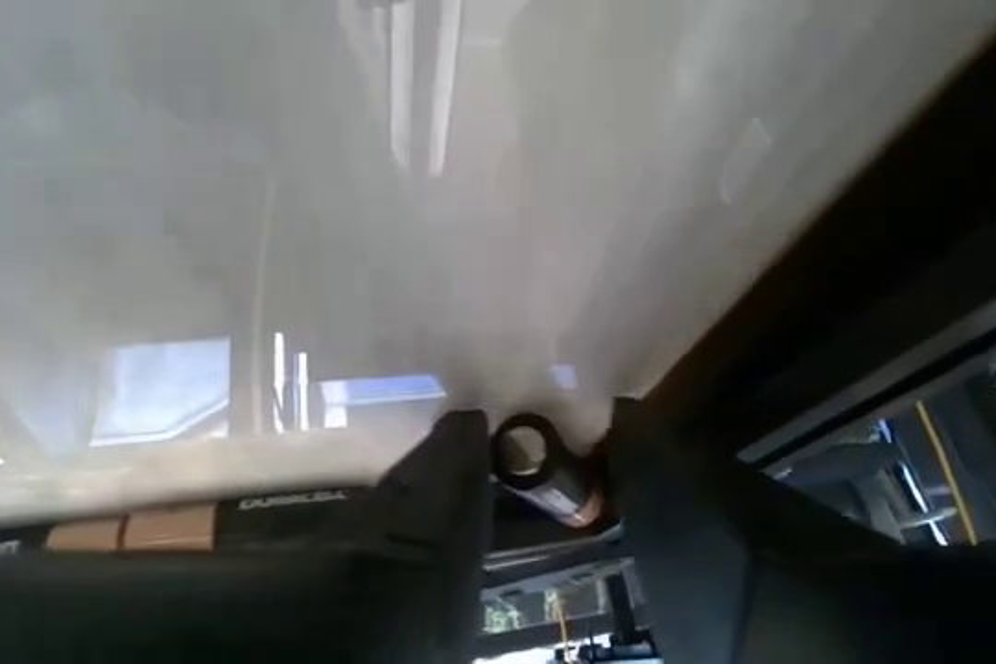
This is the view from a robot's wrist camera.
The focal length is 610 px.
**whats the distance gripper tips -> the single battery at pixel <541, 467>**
7 mm

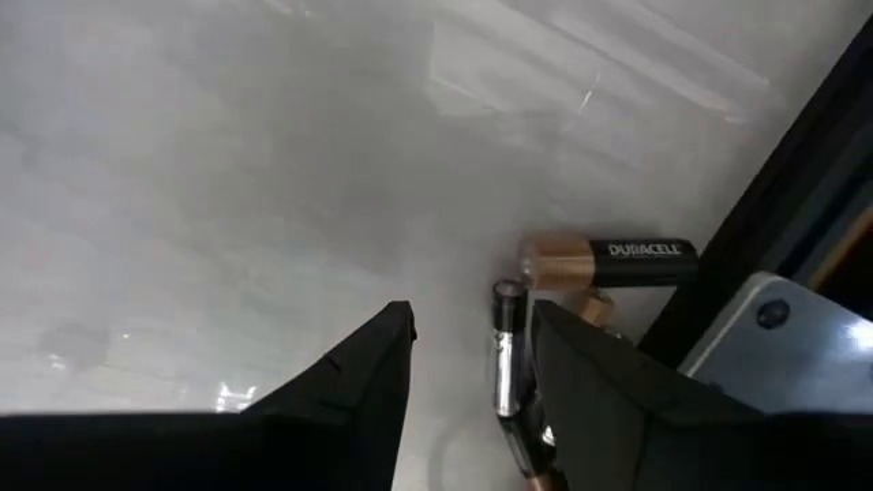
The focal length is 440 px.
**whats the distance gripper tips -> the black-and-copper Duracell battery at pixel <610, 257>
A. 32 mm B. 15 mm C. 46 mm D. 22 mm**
C

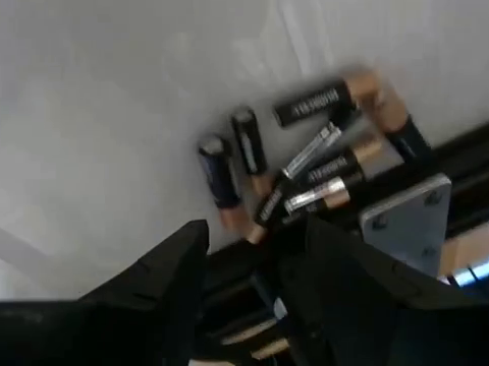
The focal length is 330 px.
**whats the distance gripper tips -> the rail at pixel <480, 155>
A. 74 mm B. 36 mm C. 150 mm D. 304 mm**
C

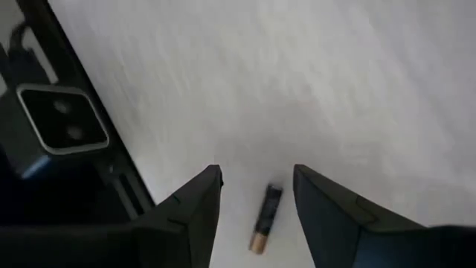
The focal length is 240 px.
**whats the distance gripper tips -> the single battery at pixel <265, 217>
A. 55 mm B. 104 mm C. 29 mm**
A

